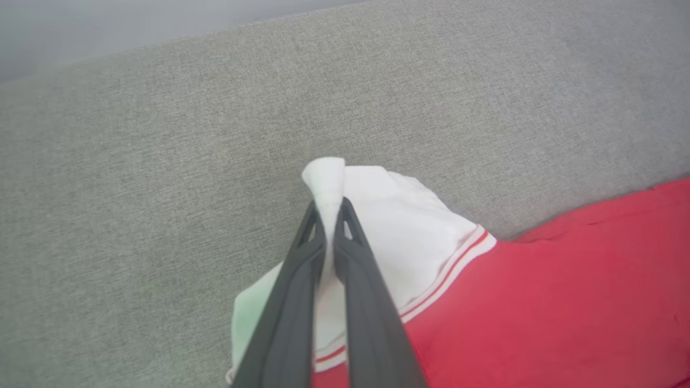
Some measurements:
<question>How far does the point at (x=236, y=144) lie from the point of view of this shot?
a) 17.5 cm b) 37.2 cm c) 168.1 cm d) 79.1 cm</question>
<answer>a)</answer>
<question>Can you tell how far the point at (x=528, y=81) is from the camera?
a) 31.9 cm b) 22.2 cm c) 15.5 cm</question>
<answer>b)</answer>
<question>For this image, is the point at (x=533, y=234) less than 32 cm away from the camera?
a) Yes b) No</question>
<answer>a)</answer>
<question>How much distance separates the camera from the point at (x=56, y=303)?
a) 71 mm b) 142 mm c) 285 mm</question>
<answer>b)</answer>
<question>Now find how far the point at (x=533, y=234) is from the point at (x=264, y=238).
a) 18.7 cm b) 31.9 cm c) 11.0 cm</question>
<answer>a)</answer>
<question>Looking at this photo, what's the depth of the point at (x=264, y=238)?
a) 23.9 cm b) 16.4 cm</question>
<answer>b)</answer>
